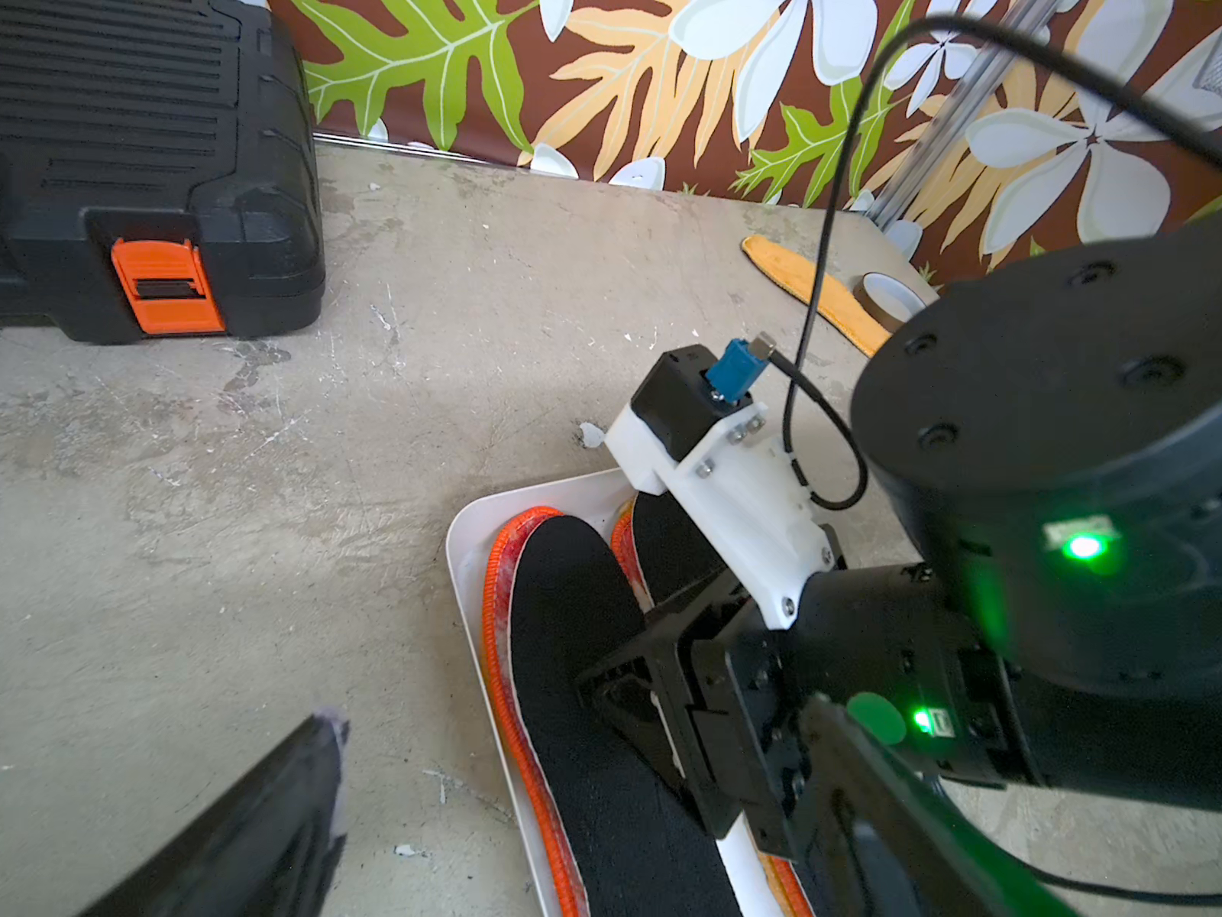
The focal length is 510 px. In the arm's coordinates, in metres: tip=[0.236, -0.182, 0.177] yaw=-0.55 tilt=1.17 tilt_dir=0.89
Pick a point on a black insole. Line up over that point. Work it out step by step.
Black insole: pixel (648, 861)
Going straight down, the gripper lands at: (472, 827)
Offset right in the image ≈ 0.071 m
Offset up in the image ≈ -0.012 m
Image right, in the arm's axes = (cos(yaw), sin(yaw)) = (cos(-0.55), sin(-0.55)) = (0.853, -0.523)
Image up, in the arm's axes = (-sin(yaw), cos(yaw)) = (0.523, 0.853)
Move = offset right · image right + offset up · image up = 0.071 · (0.853, -0.523) + (-0.012) · (0.523, 0.853) = (0.054, -0.047) m
New position = tip + move = (0.236, -0.182) + (0.054, -0.047) = (0.290, -0.229) m
Distance to move = √(0.054² + (-0.047)²) = 0.072 m
Lined up already (within 0.02 m)? 0.072 ≥ 0.02, so no
